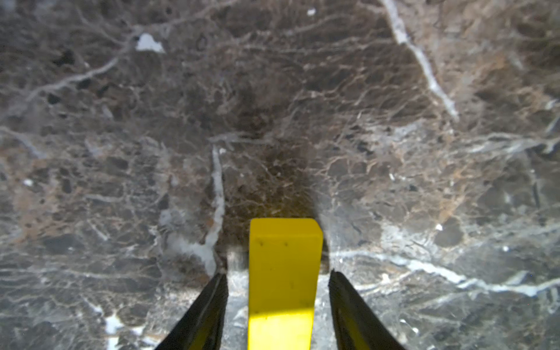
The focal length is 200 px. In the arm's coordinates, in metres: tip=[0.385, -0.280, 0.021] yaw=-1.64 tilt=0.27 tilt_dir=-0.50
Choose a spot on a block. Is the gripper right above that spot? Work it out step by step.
Block: at (284, 273)
Going straight down, the gripper lands at: (275, 281)
Offset right in the image ≈ 0.002 m
Offset up in the image ≈ 0.014 m
Image right, in the arm's axes = (cos(yaw), sin(yaw)) = (cos(-1.64), sin(-1.64)) = (-0.069, -0.998)
Image up, in the arm's axes = (-sin(yaw), cos(yaw)) = (0.998, -0.069)
Move = offset right × image right + offset up × image up = 0.002 × (-0.069, -0.998) + 0.014 × (0.998, -0.069) = (0.014, -0.003) m
New position = tip + move = (0.385, -0.280) + (0.014, -0.003) = (0.399, -0.283) m
Distance to move = √(0.014² + (-0.003)²) = 0.014 m
Lined up (within 0.02 m)? 0.014 < 0.02, so yes
